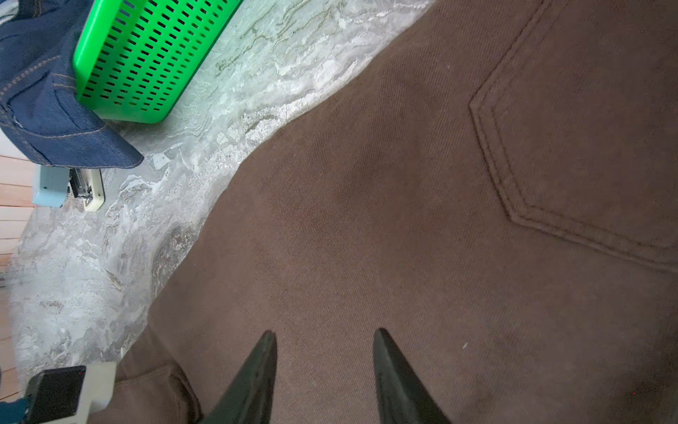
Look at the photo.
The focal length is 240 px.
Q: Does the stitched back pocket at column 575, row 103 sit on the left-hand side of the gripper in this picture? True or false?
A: False.
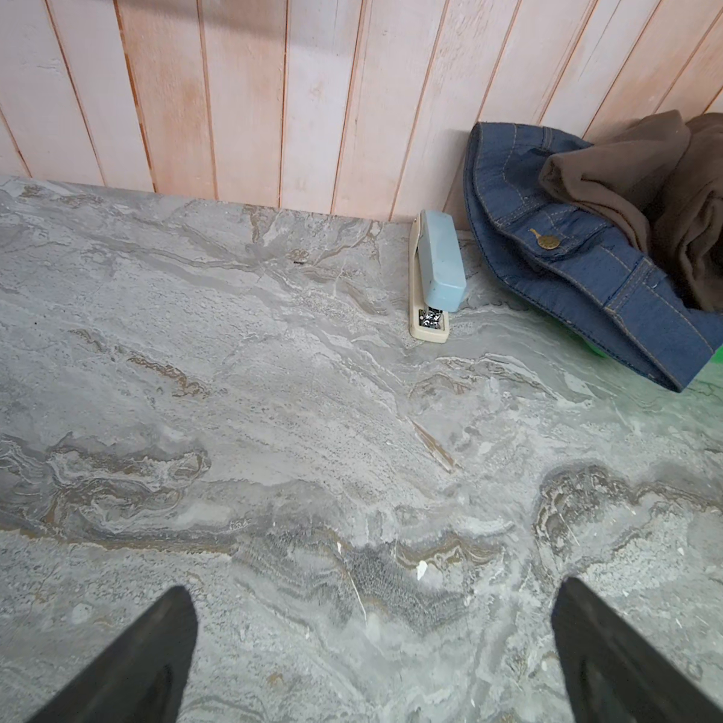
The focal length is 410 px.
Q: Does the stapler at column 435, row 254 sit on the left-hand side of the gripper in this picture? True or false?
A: False.
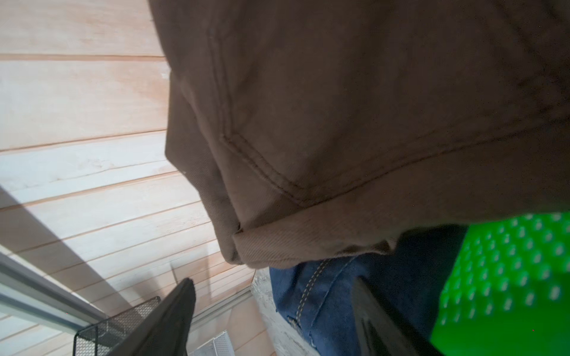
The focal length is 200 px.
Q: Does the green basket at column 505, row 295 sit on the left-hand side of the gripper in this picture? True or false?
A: False.
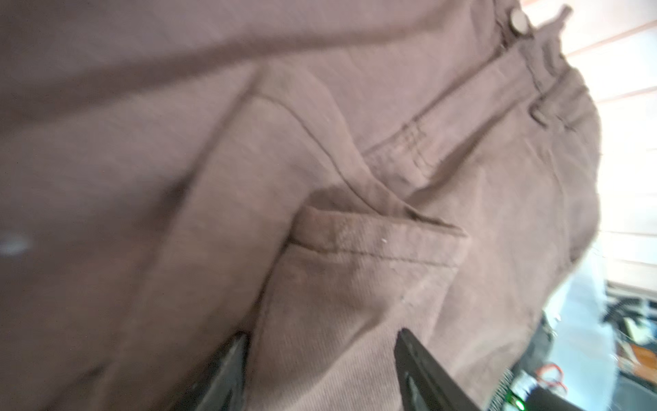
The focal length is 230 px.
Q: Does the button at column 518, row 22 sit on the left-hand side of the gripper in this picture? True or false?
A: False.
